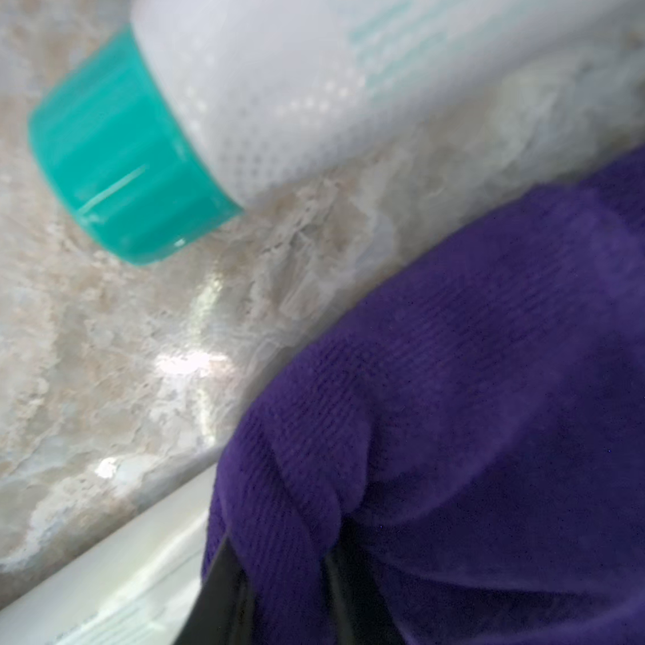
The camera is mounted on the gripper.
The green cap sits 8 centimeters from the gripper's fingertips.
